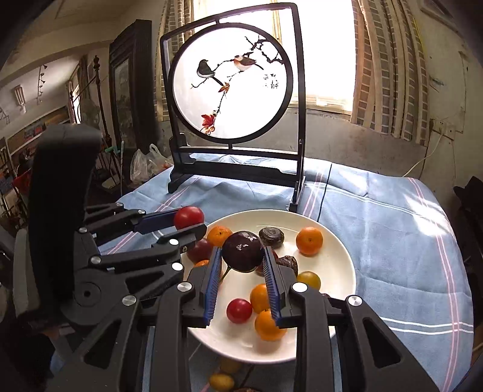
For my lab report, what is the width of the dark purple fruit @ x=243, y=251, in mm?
About 27 millimetres across.
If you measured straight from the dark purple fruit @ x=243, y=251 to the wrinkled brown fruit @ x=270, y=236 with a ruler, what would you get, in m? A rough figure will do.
It comes to 0.18 metres.
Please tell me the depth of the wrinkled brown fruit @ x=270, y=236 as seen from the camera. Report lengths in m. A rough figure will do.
I'd estimate 0.29 metres.
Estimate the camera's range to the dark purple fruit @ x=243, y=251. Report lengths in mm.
Around 113 millimetres.
